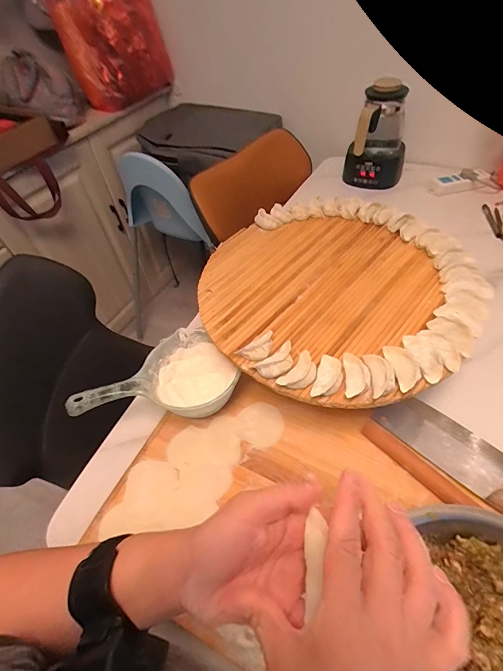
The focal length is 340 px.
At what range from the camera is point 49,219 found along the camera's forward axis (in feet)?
3.528

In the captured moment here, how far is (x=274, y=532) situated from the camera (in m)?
0.232

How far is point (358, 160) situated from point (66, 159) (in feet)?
2.827

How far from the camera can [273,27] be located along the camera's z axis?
1457mm

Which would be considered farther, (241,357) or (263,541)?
(241,357)

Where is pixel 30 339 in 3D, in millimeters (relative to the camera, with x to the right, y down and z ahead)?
(-467, 8, 722)

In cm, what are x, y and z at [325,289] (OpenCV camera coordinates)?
(12.6, -7.9, 58.3)

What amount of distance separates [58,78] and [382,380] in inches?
47.95

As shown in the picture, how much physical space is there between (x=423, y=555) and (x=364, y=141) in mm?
984

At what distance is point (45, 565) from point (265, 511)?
186 mm

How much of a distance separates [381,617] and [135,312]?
1.574 metres

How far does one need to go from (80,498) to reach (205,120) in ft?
3.621

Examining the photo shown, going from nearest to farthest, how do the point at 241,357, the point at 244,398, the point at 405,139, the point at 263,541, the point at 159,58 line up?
the point at 263,541 < the point at 241,357 < the point at 244,398 < the point at 405,139 < the point at 159,58

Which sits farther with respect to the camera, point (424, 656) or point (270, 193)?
point (270, 193)

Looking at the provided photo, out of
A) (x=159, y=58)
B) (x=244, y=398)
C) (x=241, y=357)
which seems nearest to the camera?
(x=241, y=357)

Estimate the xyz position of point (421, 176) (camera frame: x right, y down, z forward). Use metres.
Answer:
(0.506, -0.475, 1.018)

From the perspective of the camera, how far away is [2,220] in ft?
3.142

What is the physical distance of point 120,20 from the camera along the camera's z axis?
92.7 centimetres

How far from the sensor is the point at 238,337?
53.7cm

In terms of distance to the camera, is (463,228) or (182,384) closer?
(182,384)

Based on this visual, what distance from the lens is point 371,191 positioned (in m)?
1.039

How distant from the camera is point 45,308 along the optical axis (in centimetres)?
74.2

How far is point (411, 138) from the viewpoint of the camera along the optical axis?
972 millimetres
